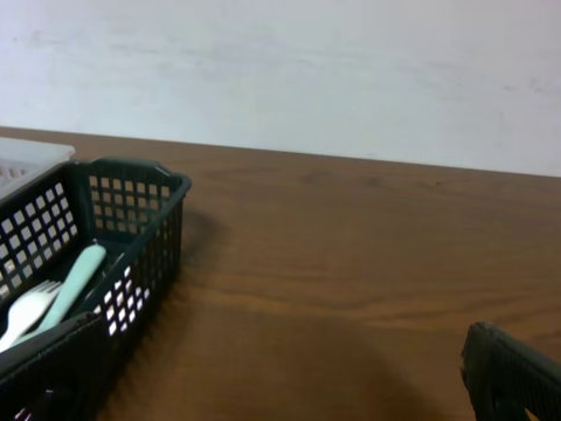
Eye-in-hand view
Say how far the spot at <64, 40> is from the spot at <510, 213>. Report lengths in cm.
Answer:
approximately 66.1 cm
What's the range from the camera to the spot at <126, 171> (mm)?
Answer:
approximately 348 mm
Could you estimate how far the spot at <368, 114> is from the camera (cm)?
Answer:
approximately 56.3 cm
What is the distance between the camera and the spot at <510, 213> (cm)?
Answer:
approximately 49.3 cm
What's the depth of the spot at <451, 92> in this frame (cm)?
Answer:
approximately 53.7 cm
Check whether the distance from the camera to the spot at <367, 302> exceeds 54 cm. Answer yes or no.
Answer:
no
